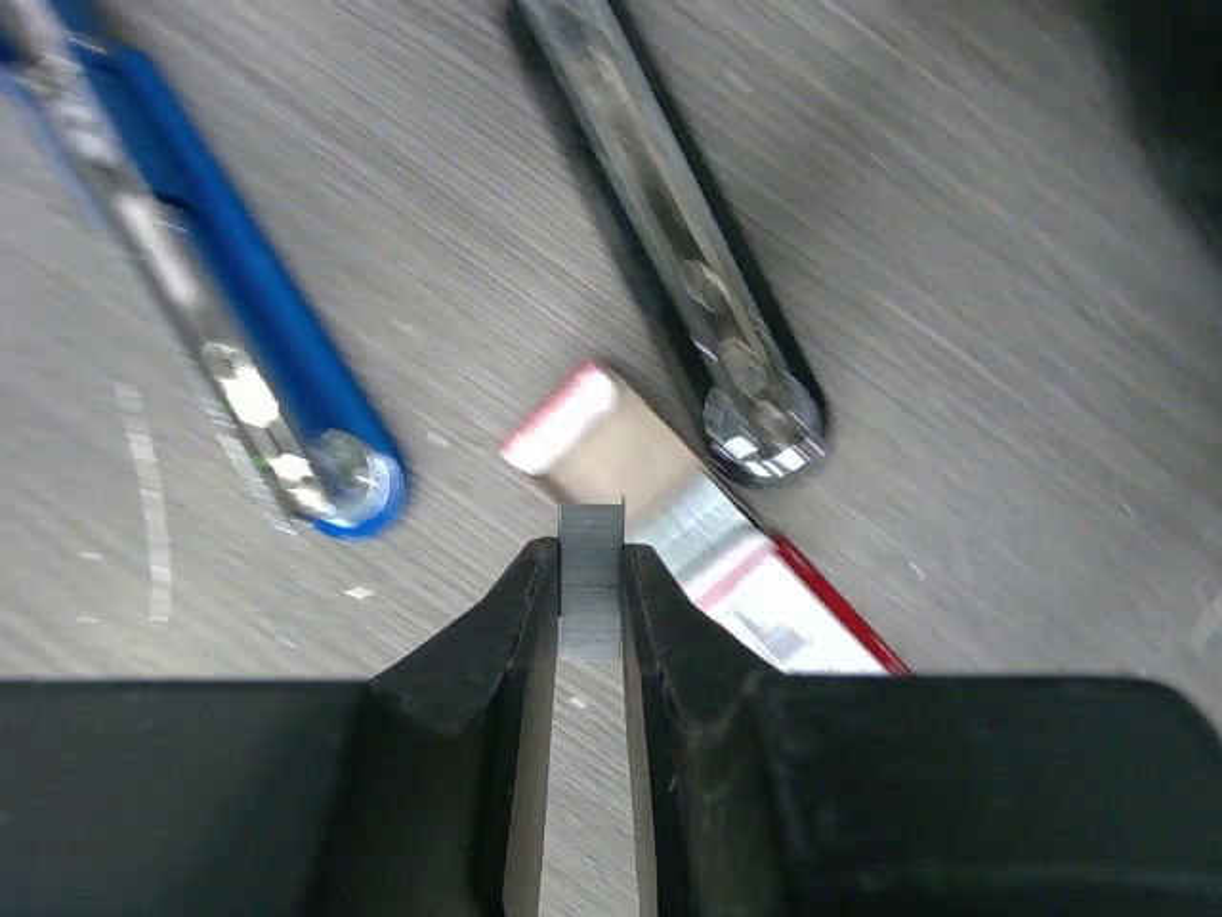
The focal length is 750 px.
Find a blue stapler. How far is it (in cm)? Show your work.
Position in the image: (111, 123)
Edges: (152, 290), (255, 225)
Size in the image = √((255 - 152)² + (290 - 225)²) = 122 px
True size ≈ 3.4 cm
Distance = focal length × true size / size in the image = 750 × 3.4 / 122 = 20.9 cm
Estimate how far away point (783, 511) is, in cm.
22.3
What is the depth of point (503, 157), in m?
0.209
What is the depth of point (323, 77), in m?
0.209
